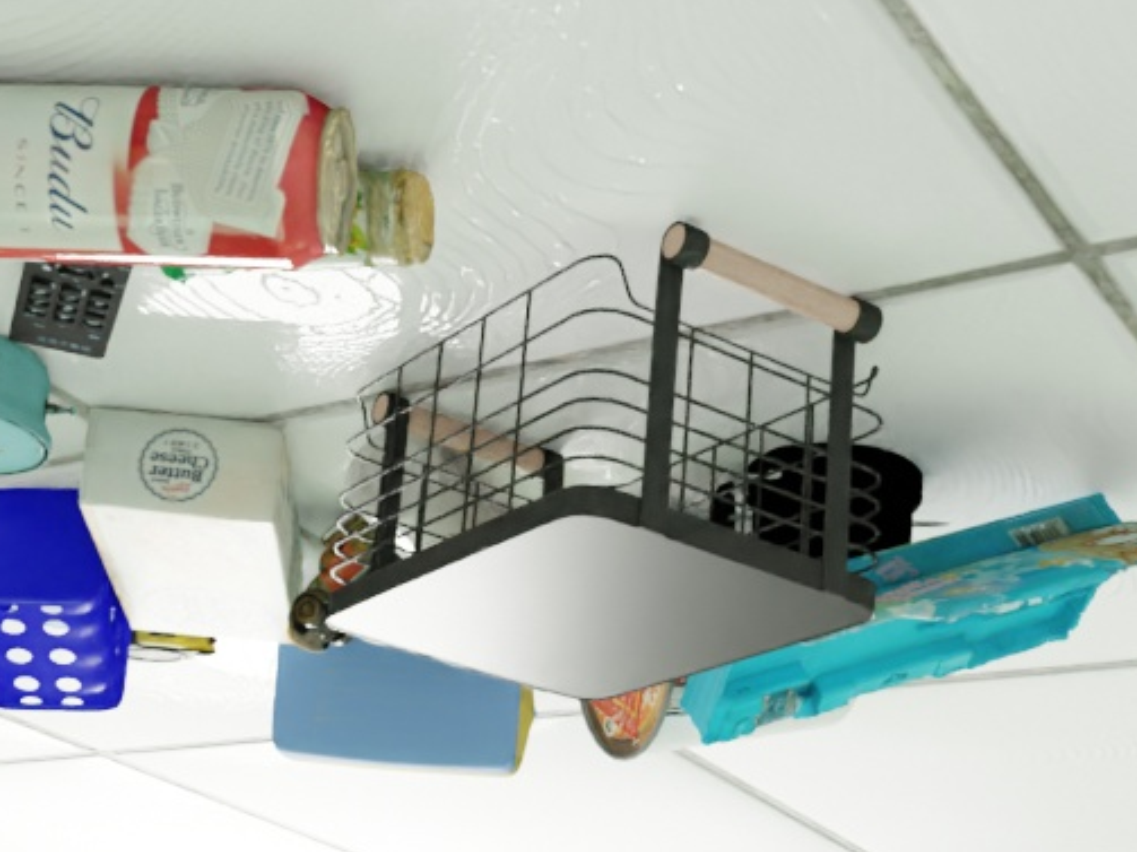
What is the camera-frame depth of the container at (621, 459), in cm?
92.8
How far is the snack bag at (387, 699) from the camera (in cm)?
135.9
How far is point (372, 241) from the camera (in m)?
0.806
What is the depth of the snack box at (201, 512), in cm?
115.6
